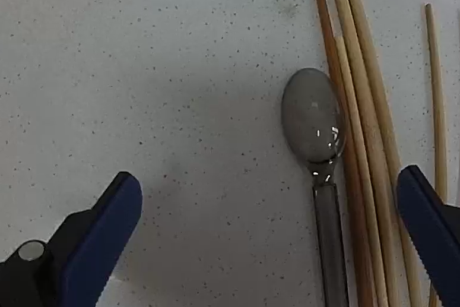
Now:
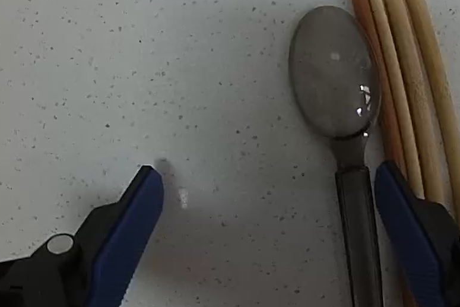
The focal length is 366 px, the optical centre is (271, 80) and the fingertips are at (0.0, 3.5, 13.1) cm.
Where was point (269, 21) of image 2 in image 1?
[268, 76]
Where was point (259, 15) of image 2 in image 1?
[261, 71]
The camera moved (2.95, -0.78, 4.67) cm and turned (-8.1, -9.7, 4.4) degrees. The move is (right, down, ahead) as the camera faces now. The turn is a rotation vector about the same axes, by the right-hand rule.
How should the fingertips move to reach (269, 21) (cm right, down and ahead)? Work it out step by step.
Match in image 1: (268, 76)
Lens distortion: small
With the camera's turn undone = (268, 76) rotated by (8.1, 9.7, -4.4) degrees = (329, 21)
Shift in x = 329 - 269 = 60 px
Pixels from centre = 329 - 271 = 58 px
Depth = (focal length · move right - pixels from centre · move ahead) / shift = (366 · 2.95 - 58 · 4.67) / 60 = (1079.7 - 270.86) / 60 = 808.84 / 60 = 13.5 cm
Right of the camera = (x - centre x) · depth / focal length = (269 - 271) · 13.5 / 366 = -0.1 cm
Down from the camera = (y - centre y) · depth / focal length = (21 - 80) · 13.5 / 366 = -2.2 cm
Offset = (right, down, depth) - fingertips = (-0.1, -2.2, 13.5) - (0.0, 3.5, 13.1) = (-0.1, -5.7, 0.4) cm
Would the fingertips close on that exact spot? no
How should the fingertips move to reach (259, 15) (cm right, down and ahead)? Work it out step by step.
Match in image 1: (261, 71)
Lens distortion: small
With the camera's turn undone = (261, 71) rotated by (8.1, 9.7, -4.4) degrees = (321, 17)
Shift in x = 321 - 259 = 62 px
Pixels from centre = 321 - 271 = 50 px
Depth = (focal length · move right - pixels from centre · move ahead) / shift = (366 · 2.95 - 50 · 4.67) / 62 = (1079.7 - 233.5) / 62 = 846.2 / 62 = 13.6 cm
Right of the camera = (x - centre x) · depth / focal length = (259 - 271) · 13.6 / 366 = -0.4 cm
Down from the camera = (y - centre y) · depth / focal length = (15 - 80) · 13.6 / 366 = -2.4 cm
Offset = (right, down, depth) - fingertips = (-0.4, -2.4, 13.6) - (0.0, 3.5, 13.1) = (-0.4, -5.9, 0.5) cm
Would the fingertips close on that exact spot? no
